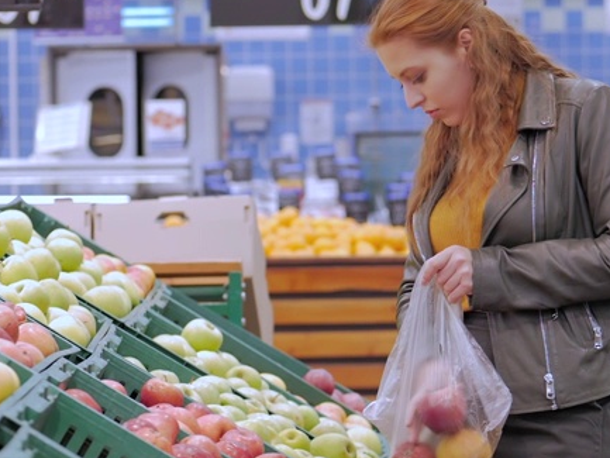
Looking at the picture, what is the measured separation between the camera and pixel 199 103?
9810 millimetres

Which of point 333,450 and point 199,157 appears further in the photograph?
point 199,157

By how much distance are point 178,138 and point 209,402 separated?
6.96 metres

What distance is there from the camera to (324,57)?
12.4 m

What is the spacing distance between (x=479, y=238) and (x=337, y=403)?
4.15ft

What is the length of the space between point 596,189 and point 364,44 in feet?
1.71

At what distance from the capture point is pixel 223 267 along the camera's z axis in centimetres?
413

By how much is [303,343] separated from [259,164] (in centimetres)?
663

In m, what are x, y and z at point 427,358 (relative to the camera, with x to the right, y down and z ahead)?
(0.21, 0.22, 2.31)

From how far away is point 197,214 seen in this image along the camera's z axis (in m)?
4.55

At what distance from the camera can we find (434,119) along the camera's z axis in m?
2.40

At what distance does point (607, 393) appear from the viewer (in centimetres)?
219

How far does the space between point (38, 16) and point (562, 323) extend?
4650 mm

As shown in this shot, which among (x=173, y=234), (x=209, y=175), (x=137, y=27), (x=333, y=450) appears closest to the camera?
(x=333, y=450)

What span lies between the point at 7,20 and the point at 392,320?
2.24 m

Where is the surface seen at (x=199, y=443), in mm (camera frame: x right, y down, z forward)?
(-173, 350, 2218)

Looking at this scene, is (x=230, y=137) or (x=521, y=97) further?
(x=230, y=137)

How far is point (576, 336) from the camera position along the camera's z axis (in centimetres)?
221

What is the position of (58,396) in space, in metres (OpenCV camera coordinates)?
(-0.35, 0.24, 1.93)

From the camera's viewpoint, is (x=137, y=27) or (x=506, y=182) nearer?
(x=506, y=182)

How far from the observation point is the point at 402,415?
7.61 feet

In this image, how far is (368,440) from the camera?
123 inches

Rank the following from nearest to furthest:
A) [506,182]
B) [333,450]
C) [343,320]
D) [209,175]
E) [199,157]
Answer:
[506,182], [333,450], [343,320], [209,175], [199,157]
